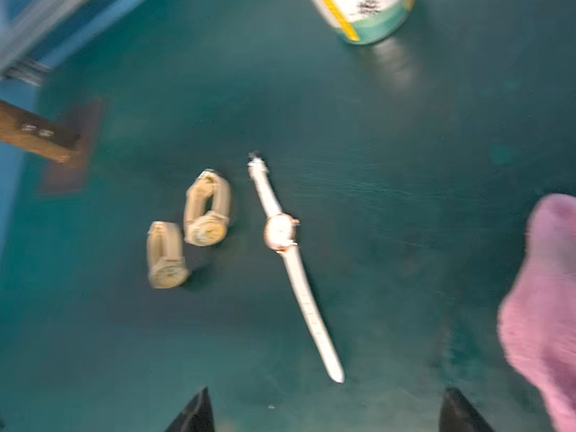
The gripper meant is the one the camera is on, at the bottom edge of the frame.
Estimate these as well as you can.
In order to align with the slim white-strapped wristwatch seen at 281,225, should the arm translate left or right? Left.
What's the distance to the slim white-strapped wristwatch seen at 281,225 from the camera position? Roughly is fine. Roughly 12 in.
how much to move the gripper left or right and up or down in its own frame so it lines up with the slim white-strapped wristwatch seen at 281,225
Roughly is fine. Left by 1 in, then down by 2 in.
